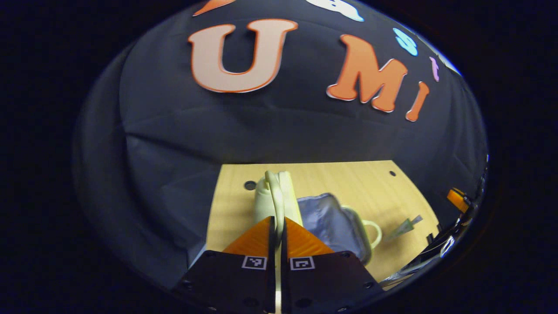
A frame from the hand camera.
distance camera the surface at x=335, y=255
6.1 centimetres

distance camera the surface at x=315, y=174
53.5 centimetres

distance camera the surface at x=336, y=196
44.0 centimetres

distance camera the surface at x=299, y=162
58.7 centimetres

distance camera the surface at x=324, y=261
5.7 centimetres

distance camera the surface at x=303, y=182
49.1 centimetres

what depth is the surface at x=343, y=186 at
48.1 centimetres

